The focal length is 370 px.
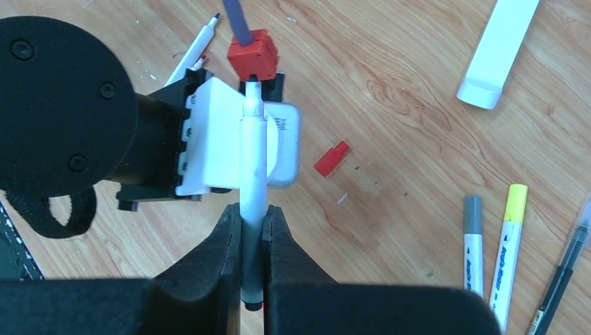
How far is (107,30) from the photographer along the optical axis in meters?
0.395

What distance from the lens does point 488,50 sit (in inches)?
12.22

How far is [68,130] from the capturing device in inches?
4.57

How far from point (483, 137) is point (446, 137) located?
0.029 meters

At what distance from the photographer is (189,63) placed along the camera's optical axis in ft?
1.195

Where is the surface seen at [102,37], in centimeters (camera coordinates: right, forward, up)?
(-21.2, 39.5, 14.2)

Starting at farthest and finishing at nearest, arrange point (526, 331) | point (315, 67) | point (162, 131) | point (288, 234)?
point (315, 67)
point (526, 331)
point (162, 131)
point (288, 234)

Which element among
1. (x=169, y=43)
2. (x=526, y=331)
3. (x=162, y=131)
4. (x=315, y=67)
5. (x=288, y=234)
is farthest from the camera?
(x=169, y=43)

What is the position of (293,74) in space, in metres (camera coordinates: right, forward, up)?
(-0.003, 0.353, 0.088)

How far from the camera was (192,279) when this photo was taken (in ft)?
0.248

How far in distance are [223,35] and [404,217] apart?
0.245 metres

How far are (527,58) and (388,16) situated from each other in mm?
122

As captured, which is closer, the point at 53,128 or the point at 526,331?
the point at 53,128

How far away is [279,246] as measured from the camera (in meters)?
0.098

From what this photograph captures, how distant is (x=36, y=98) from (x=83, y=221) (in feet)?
0.159

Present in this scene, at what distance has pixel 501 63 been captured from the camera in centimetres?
30.7

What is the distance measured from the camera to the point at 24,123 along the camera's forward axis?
107 mm

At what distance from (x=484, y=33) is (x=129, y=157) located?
0.291m

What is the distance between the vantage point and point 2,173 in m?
0.105

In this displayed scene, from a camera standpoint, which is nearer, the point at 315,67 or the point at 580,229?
the point at 580,229

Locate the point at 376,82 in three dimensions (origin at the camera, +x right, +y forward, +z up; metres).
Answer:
(0.072, 0.340, 0.076)

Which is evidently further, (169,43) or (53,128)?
(169,43)

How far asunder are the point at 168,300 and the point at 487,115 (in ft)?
1.101
